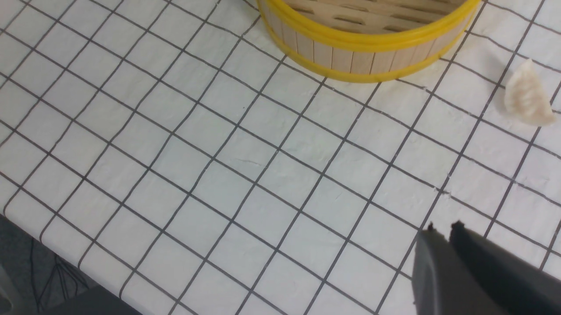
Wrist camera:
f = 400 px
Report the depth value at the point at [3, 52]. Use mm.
436mm

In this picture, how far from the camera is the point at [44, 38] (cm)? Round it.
44cm

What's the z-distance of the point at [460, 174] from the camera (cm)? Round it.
36cm

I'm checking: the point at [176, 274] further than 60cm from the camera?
No

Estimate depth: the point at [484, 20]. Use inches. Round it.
16in

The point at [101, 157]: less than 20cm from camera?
No

